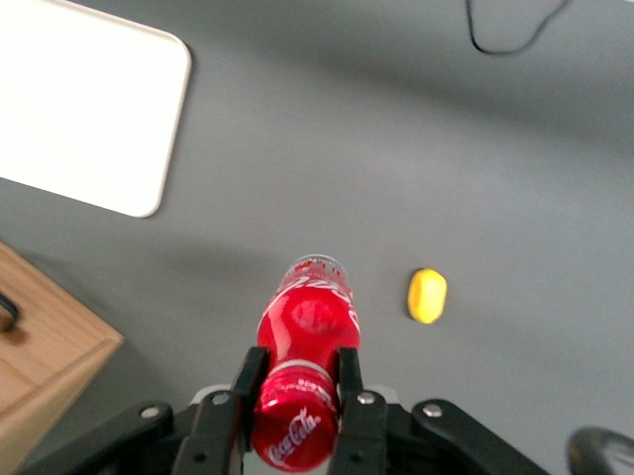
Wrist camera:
Find the depth of point 347,230. (in centimetres) Number only.
57.4
Find the tray and give the pixel.
88,108
